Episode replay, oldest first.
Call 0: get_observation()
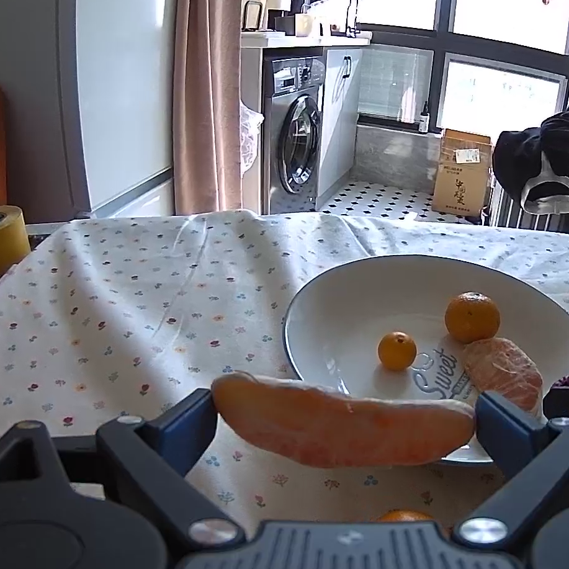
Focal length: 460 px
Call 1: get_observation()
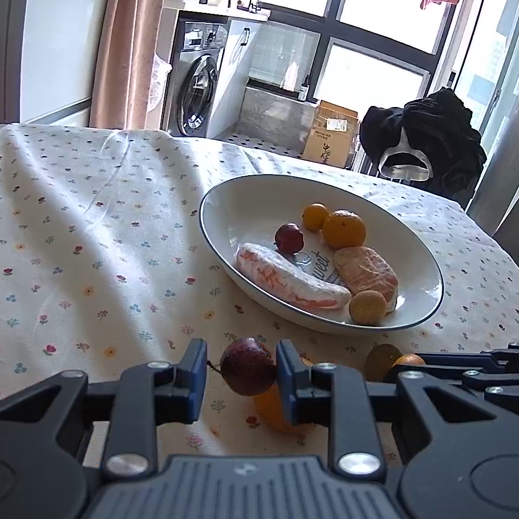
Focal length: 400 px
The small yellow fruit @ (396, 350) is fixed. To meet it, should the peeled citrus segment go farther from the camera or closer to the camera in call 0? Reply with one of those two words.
Farther
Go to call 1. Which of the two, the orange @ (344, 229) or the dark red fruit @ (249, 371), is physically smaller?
The dark red fruit
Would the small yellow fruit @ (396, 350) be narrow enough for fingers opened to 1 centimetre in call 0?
No
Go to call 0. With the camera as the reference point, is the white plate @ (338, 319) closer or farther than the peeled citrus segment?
Farther
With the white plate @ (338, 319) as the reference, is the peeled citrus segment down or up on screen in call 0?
Down
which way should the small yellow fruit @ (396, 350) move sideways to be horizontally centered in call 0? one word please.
Left
